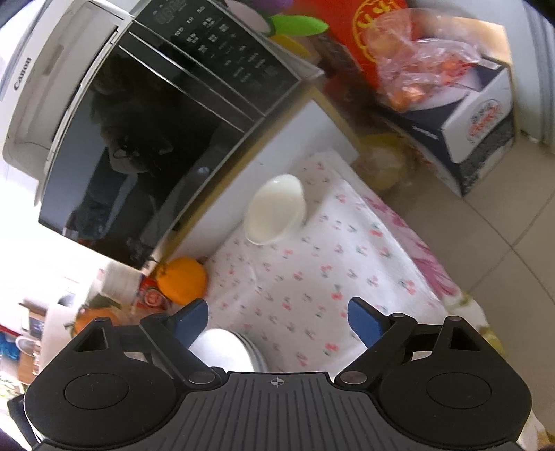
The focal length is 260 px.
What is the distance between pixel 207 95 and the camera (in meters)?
0.29

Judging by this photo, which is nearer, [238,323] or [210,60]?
[210,60]

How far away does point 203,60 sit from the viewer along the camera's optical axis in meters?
0.25

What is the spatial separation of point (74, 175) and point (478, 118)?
68.6 cm

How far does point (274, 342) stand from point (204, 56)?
374 mm

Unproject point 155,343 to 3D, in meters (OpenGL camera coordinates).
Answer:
(-0.037, -0.031, -0.067)

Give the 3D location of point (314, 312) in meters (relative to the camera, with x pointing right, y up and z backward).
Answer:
(0.044, -0.088, -0.299)

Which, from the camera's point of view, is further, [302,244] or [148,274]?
[148,274]

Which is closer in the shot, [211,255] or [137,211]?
[137,211]

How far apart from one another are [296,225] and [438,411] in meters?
0.32

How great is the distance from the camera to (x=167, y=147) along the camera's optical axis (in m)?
0.32

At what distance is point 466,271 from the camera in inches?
16.92

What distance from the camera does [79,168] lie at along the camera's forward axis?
0.934 ft

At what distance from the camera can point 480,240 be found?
42.5 centimetres

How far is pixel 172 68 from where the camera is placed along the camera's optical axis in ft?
0.81

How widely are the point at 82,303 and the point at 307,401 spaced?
1.620 ft

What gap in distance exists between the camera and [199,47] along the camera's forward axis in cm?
24.0

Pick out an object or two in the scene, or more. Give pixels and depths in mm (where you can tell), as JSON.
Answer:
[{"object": "clear plastic bag", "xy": [427, 52]}, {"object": "tablecloth", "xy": [312, 278], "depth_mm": 323}]
